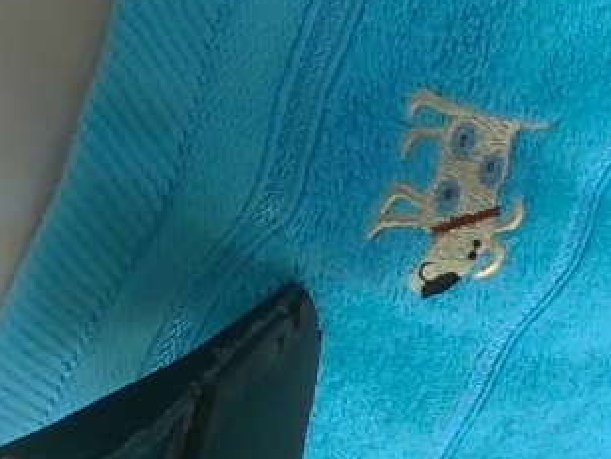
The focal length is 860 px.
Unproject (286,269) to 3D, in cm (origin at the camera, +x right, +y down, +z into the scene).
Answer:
(-0.2, 0.7, 14.8)

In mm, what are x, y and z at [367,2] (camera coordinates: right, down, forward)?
(10, -34, 127)

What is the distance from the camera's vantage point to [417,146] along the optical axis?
0.145m

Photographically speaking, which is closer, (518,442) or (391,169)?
(391,169)

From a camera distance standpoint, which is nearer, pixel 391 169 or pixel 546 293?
pixel 391 169

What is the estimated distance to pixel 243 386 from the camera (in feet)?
0.359

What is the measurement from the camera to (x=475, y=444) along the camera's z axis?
0.648 feet

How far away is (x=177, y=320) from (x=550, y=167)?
0.073 m

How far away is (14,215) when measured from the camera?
127mm

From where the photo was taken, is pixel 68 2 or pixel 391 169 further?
pixel 391 169

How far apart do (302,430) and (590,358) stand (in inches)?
3.41

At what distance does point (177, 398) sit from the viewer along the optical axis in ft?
0.321

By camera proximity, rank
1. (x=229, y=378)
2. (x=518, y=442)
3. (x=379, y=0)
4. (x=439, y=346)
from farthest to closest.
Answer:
(x=518, y=442)
(x=439, y=346)
(x=379, y=0)
(x=229, y=378)

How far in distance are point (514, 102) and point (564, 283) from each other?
0.163ft

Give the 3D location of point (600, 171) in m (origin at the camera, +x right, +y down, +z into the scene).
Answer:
(0.059, -0.011, 0.165)

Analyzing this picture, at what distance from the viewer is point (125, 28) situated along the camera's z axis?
4.62 inches

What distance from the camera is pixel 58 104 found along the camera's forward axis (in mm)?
120

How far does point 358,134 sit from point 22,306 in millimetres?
56

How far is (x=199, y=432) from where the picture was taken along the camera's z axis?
0.308 feet

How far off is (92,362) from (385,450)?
7.0 centimetres

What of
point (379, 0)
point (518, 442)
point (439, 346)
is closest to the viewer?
point (379, 0)

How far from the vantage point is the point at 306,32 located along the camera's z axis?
127mm
